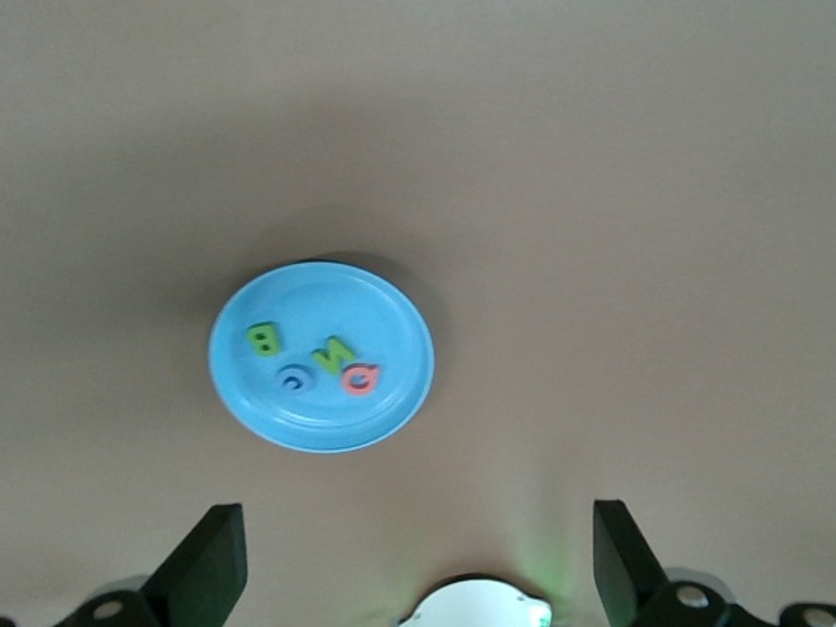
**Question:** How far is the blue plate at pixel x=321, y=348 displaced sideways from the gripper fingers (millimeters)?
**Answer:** Left 113 millimeters

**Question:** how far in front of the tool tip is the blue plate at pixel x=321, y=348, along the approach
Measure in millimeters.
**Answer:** Approximately 385 millimeters

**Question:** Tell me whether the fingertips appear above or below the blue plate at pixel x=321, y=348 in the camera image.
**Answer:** Below

